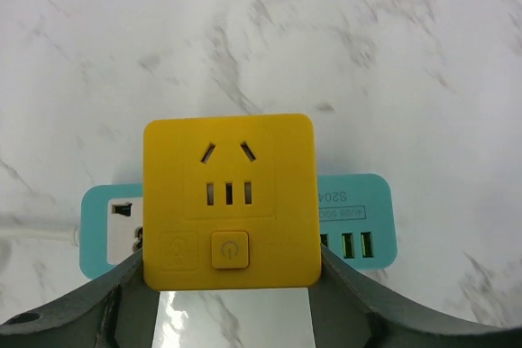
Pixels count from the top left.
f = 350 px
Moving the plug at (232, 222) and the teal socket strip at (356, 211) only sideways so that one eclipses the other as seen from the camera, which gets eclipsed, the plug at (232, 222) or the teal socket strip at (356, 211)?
The teal socket strip
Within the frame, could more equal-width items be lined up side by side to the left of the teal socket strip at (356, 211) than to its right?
Yes
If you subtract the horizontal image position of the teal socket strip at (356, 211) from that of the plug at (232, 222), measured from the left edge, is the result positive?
No
